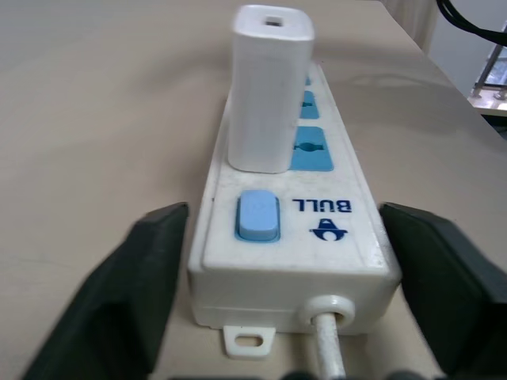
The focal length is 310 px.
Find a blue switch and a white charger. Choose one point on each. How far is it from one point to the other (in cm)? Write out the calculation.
Blue switch: at (258, 214), depth ≈ 9.2 cm
White charger: at (269, 86), depth ≈ 8.7 cm
Offset across the image ≈ 3.6 cm
Depth offset = 9.2 − 8.7 = 0.5 cm
Straight-line distance = √(offset across the image² + depth offset²) = √(3.6² + 0.5²) = 3.6 cm
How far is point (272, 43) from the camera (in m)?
0.08
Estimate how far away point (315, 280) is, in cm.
8.5
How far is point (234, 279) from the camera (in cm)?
8.5
